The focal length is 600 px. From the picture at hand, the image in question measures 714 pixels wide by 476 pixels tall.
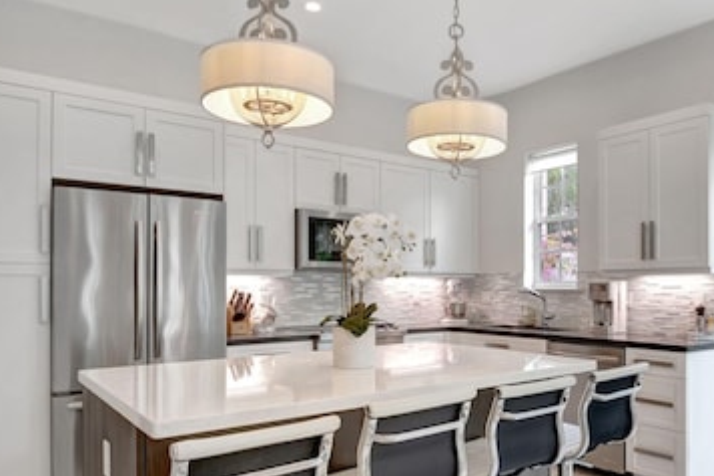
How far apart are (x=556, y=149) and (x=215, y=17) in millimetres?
2894

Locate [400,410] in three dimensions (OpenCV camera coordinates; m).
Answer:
(0.13, 0.51, 1.71)

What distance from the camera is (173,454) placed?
1367 mm

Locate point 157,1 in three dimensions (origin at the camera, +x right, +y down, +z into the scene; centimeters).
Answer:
(-124, -148, 413)

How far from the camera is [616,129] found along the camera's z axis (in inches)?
168

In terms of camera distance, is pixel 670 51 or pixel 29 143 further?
pixel 670 51

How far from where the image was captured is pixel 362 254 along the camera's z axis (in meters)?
2.46

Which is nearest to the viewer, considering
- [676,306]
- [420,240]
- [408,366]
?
[408,366]

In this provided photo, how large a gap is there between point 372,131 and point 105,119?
2.43 meters

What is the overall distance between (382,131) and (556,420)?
3.95 meters

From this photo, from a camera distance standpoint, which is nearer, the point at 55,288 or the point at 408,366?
the point at 408,366

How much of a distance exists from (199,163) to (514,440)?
2907 mm

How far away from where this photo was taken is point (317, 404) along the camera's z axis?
5.95ft

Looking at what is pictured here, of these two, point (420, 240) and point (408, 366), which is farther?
point (420, 240)

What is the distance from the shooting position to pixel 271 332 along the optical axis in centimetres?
458

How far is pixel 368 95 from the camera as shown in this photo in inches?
222

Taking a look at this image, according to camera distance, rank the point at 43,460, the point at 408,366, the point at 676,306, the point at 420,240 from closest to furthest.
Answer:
the point at 408,366
the point at 43,460
the point at 676,306
the point at 420,240

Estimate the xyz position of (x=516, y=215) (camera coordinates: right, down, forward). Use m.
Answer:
(1.49, -0.19, 5.45)

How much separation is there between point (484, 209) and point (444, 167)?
59cm

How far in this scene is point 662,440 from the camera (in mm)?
3529

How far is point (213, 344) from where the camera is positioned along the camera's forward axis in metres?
3.89

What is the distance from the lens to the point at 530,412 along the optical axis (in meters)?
2.05

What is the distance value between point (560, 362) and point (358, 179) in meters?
2.83
